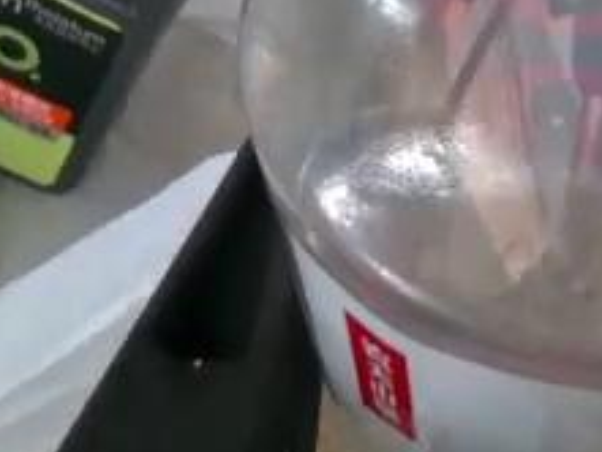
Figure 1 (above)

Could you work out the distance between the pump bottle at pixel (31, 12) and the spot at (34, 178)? Approximately 7.2 centimeters.
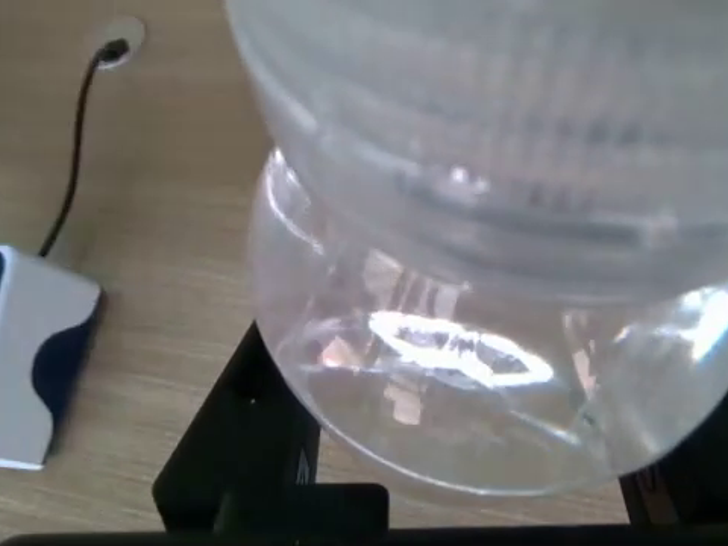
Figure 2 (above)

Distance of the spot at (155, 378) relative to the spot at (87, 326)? 6.0 centimeters or so.
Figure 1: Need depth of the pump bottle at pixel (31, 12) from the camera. Somewhere near 25.6 centimeters.
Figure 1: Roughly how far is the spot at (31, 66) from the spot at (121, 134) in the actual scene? approx 6.2 centimeters
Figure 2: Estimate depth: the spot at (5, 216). The depth is 35.9 centimeters.
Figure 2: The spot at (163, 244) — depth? Roughly 32.9 centimeters from the viewpoint.
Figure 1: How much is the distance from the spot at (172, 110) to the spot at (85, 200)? It's about 4.3 centimeters.
